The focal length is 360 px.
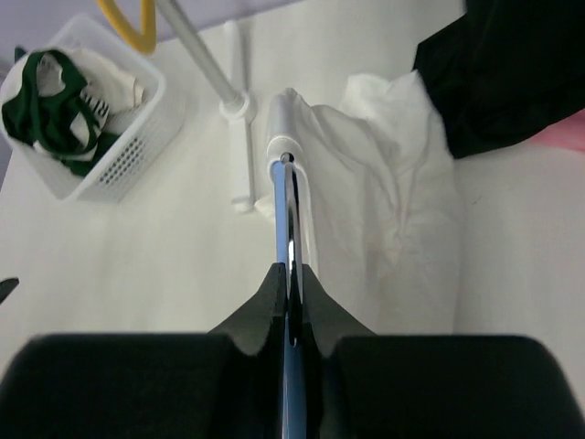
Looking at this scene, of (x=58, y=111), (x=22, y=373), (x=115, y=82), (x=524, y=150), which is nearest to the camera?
(x=22, y=373)

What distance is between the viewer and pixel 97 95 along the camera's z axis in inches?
25.73

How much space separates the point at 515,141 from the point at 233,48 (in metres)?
0.474

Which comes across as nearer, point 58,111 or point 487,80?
point 487,80

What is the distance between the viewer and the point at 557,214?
406 millimetres

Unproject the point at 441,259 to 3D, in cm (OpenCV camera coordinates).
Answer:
(17.3, 4.3, 42.5)

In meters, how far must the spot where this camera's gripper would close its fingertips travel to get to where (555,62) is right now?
0.317

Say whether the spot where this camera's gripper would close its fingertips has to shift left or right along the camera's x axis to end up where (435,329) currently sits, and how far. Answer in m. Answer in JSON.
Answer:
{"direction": "right", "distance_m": 0.162}

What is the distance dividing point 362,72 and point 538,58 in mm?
270

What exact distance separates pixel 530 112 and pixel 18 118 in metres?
0.738

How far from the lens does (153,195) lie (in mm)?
617

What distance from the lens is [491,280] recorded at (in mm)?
409

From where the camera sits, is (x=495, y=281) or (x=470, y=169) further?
(x=470, y=169)

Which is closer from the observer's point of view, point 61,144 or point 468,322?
point 468,322

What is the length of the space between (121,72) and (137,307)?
16.84 inches

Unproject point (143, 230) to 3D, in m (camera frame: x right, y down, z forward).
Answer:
(-0.258, 0.013, 0.601)

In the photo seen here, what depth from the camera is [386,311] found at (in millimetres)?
415

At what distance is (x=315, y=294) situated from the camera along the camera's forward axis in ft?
0.341

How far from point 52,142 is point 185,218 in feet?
0.869

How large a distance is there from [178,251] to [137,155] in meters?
0.174

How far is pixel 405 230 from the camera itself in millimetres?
431

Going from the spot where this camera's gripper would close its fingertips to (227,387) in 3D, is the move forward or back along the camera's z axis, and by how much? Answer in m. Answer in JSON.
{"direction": "back", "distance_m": 0.116}

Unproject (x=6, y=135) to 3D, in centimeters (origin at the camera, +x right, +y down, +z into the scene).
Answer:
(-50.8, -15.4, 62.1)

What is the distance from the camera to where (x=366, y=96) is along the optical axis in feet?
1.738

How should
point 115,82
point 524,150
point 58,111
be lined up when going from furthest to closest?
point 115,82
point 58,111
point 524,150

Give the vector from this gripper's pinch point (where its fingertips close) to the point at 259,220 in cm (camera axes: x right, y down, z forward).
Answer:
(-5.3, -2.3, 38.3)

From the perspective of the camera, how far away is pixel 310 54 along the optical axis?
0.588 meters
